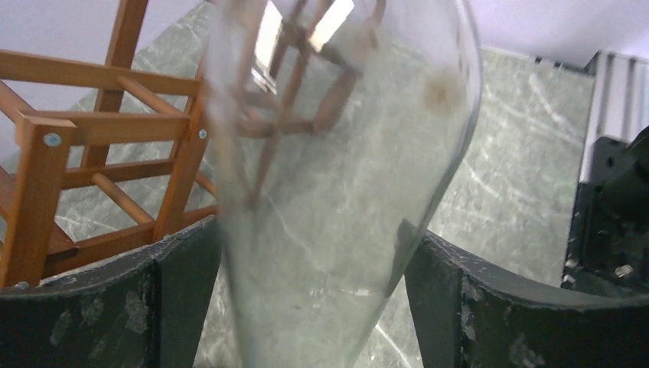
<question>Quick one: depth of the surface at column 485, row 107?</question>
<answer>47.8 cm</answer>
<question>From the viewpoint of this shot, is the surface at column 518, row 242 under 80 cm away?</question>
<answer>yes</answer>
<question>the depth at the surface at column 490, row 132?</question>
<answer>45.3 cm</answer>
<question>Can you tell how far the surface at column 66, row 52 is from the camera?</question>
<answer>48.8 cm</answer>
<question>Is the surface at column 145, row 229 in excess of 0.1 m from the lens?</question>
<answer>yes</answer>
